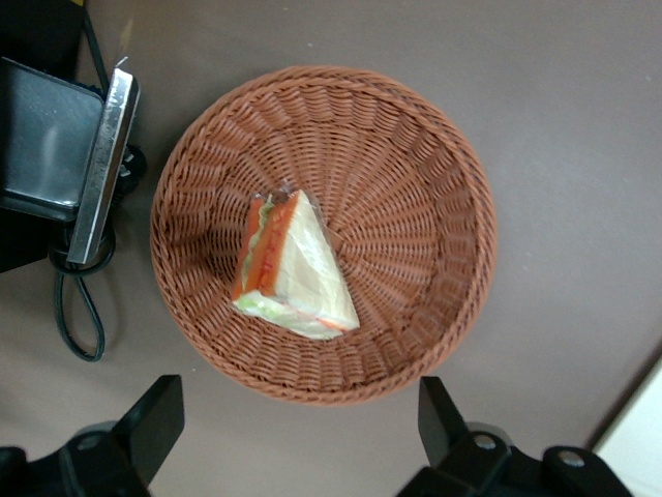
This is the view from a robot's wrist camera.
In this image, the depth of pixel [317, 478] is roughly 18.0 in.
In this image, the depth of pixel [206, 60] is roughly 13.9 in.
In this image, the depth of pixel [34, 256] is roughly 14.5 in.
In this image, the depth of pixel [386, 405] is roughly 17.1 in.
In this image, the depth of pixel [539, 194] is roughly 14.8 in.
